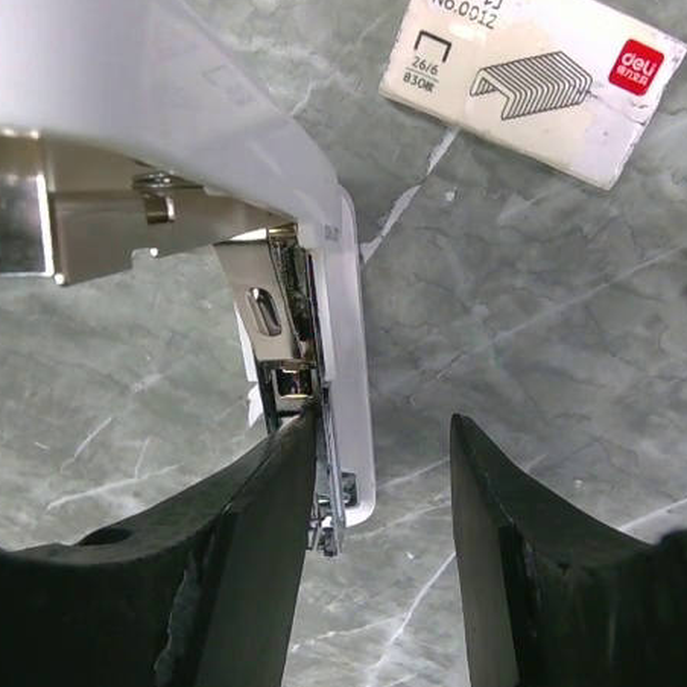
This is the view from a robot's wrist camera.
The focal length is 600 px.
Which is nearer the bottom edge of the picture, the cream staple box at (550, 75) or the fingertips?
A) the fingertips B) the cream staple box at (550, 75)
A) the fingertips
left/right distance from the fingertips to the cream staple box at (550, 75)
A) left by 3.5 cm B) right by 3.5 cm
B) right by 3.5 cm
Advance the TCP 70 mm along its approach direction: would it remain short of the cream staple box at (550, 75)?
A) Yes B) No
B) No
